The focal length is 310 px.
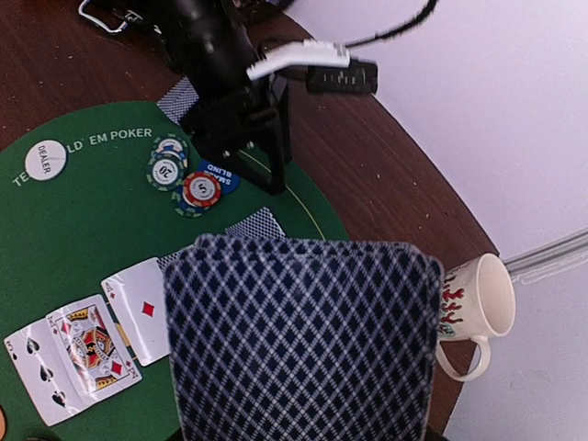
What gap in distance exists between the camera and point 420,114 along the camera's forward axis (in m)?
0.530

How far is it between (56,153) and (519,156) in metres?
0.680

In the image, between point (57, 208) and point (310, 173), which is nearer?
point (57, 208)

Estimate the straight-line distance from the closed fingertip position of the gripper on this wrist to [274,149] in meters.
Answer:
0.175

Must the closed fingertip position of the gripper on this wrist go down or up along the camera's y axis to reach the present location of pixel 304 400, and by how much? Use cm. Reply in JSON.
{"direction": "up", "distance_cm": 1.9}

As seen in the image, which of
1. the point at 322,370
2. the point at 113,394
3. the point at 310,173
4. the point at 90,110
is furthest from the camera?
the point at 310,173

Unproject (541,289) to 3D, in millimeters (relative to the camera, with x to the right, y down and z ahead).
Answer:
(477, 140, 470)

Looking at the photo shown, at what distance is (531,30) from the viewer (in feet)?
1.061

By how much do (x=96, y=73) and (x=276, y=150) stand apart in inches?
11.06

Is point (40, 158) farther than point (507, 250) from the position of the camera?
No

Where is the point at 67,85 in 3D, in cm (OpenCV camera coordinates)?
(-27.9, -16.0, 28.1)

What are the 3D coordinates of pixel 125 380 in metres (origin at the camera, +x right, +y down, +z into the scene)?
(-0.147, 0.139, 0.213)

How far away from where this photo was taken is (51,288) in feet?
0.697

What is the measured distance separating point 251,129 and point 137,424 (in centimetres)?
26.5

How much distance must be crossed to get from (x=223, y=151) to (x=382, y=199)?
0.940 ft

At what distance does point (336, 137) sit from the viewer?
45.3 centimetres

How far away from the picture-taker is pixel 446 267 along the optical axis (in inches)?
18.35

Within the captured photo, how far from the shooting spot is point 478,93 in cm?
44.1

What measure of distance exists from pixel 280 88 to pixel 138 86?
204 mm

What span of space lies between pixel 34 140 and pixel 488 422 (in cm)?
70.8

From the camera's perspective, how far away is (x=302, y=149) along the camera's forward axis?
41.1cm

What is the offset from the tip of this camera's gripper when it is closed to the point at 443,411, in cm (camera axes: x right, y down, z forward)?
(20.9, 22.5, 26.7)

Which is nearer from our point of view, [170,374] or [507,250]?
[170,374]

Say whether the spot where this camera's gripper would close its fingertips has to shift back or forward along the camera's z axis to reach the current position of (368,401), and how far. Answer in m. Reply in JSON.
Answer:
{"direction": "back", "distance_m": 0.038}

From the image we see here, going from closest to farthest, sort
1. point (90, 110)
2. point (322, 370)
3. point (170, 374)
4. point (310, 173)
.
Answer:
point (322, 370)
point (170, 374)
point (90, 110)
point (310, 173)

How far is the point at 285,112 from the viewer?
0.876 ft

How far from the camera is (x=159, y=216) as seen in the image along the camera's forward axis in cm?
28.8
